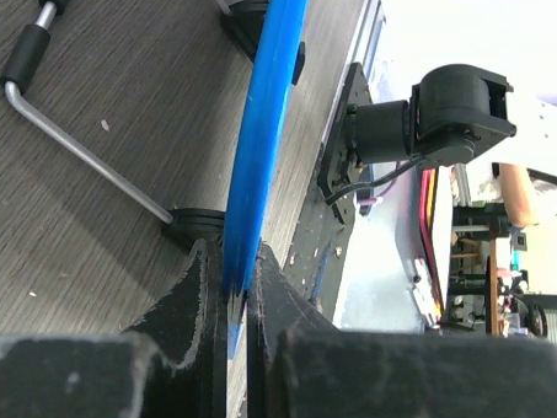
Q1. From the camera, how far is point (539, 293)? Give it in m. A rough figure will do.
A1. 3.69 m

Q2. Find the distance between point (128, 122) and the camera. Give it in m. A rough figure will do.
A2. 0.23 m

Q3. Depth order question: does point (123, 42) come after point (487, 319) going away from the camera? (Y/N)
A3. N

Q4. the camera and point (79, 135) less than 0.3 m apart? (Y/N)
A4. Y

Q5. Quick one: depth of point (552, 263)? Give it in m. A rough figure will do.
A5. 3.73 m

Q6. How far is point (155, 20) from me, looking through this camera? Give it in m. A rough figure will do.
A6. 0.25 m

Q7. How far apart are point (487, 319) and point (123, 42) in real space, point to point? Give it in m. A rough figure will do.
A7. 2.82 m

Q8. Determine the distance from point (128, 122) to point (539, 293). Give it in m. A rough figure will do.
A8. 4.04 m

